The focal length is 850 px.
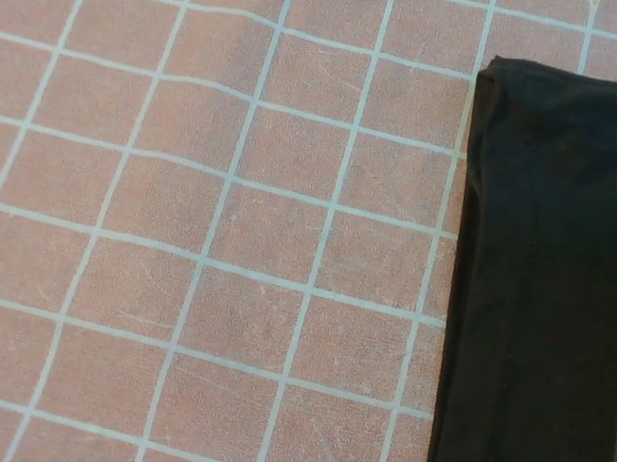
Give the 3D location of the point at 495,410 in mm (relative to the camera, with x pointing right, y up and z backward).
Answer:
(79, -76, -357)

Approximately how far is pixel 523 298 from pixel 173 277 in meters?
0.153

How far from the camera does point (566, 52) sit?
40.9cm

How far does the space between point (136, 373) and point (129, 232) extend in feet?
0.205

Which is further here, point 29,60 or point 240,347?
point 29,60

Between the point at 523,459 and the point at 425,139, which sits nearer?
the point at 523,459

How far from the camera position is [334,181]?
390 mm

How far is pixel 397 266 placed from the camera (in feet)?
1.238

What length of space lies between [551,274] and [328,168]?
111 mm

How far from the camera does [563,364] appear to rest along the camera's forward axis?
36.2cm

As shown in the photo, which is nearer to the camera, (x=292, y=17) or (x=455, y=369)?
(x=455, y=369)

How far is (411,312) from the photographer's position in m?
0.371

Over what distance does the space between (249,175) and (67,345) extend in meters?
0.107

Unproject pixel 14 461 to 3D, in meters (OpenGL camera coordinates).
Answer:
(-0.118, -0.093, -0.354)

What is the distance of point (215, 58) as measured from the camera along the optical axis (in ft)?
1.346

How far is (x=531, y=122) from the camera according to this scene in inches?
15.63

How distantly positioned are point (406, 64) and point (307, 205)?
8.6cm

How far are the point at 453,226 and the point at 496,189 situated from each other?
0.027 metres

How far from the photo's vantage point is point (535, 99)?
40.0cm

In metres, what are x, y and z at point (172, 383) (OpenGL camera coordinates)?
(-0.057, -0.064, -0.362)

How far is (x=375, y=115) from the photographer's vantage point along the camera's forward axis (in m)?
0.400
